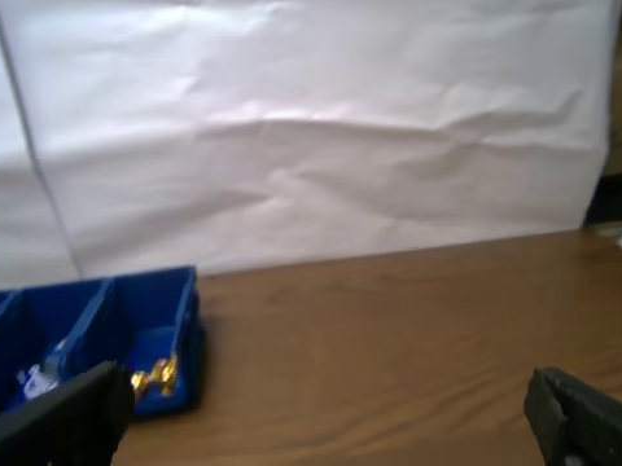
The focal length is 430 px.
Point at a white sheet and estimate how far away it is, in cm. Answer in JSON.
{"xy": [267, 133], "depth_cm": 55.9}
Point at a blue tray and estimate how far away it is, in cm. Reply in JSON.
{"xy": [123, 319], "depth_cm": 49.4}
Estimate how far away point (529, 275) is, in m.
0.60
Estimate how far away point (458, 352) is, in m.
0.46
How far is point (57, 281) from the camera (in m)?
0.61
